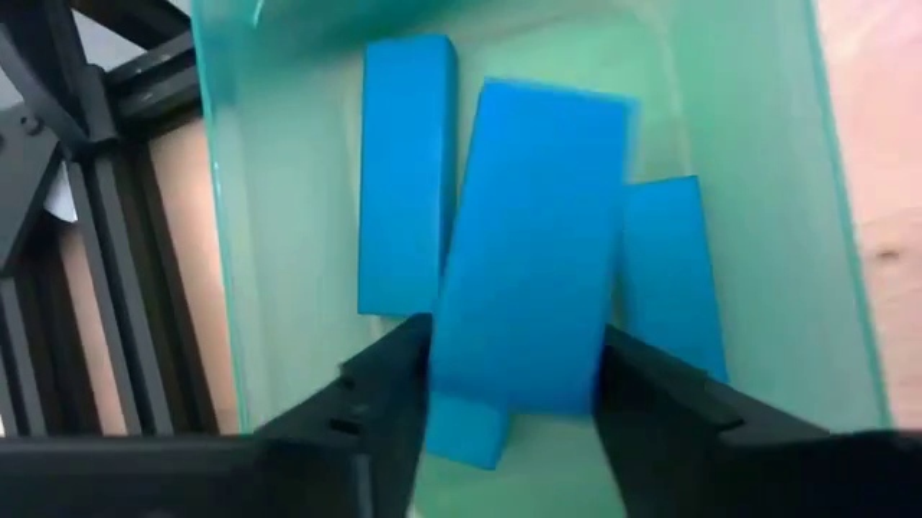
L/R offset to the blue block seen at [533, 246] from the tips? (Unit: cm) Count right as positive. 0.2
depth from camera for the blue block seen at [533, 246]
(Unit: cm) 8.2
